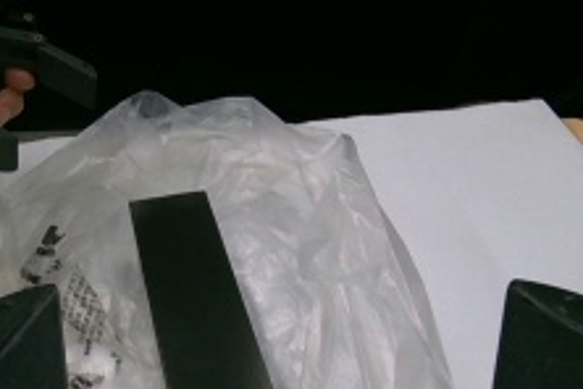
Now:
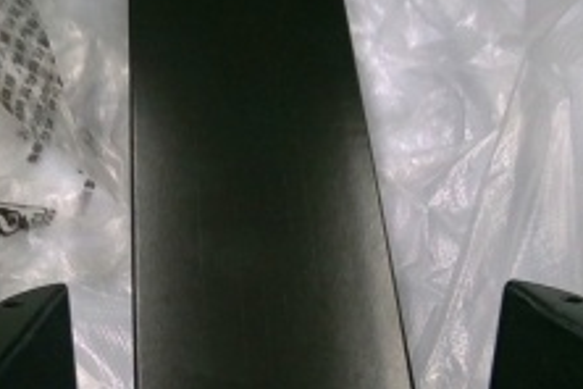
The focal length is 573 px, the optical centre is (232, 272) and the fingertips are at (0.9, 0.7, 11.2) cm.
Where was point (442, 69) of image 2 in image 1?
[286, 286]
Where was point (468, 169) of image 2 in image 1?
[302, 330]
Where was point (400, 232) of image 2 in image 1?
[278, 363]
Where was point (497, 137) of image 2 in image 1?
[312, 313]
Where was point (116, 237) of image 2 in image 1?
[138, 384]
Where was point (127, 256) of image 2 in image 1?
out of view
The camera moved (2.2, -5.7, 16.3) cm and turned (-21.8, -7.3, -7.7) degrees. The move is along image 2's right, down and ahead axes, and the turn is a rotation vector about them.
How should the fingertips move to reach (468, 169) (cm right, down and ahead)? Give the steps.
Match in image 1: (302, 330)
Lens distortion: small
Without the rotation = (302, 330) rotated by (21.8, 7.3, 7.7) degrees = (388, 121)
Disparity in x = 388 - 468 = -80 px
Pixels from centre = 388 - 232 = 156 px
Depth = (focal length * move right - pixels from centre * move ahead) / disparity = (573 * 2.2 - 156 * 16.3) / (-80) = (1260.6 - 2542.8) / (-80) = -1282.2 / (-80) = 16.0 cm
Right of the camera = (x - centre x) * depth / focal length = (468 - 232) * 16.0 / 573 = 6.6 cm
Down from the camera = (y - centre y) * depth / focal length = (169 - 272) * 16.0 / 573 = -2.9 cm
Offset = (right, down, depth) - fingertips = (6.6, -2.9, 16.0) - (0.9, 0.7, 11.2) = (5.7, -3.6, 4.8) cm
Between the fingers? no
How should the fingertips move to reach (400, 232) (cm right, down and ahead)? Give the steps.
Match in image 1: (278, 363)
Lens distortion: small
Without the rotation = (278, 363) rotated by (21.8, 7.3, 7.7) degrees = (356, 153)
Disparity in y = 153 - 232 = -79 px
Pixels from centre = 153 - 272 = -119 px
Depth = (focal length * move down - pixels from centre * move ahead) / disparity = (573 * (-5.7) - (-119) * 16.3) / (-79) = (-3266.1 - (-1939.7)) / (-79) = -1326.4 / (-79) = 16.8 cm
Right of the camera = (x - centre x) * depth / focal length = (400 - 232) * 16.8 / 573 = 4.9 cm
Down from the camera = (y - centre y) * depth / focal length = (232 - 272) * 16.8 / 573 = -1.2 cm
Offset = (right, down, depth) - fingertips = (4.9, -1.2, 16.8) - (0.9, 0.7, 11.2) = (4.0, -1.9, 5.6) cm
Between the fingers? no
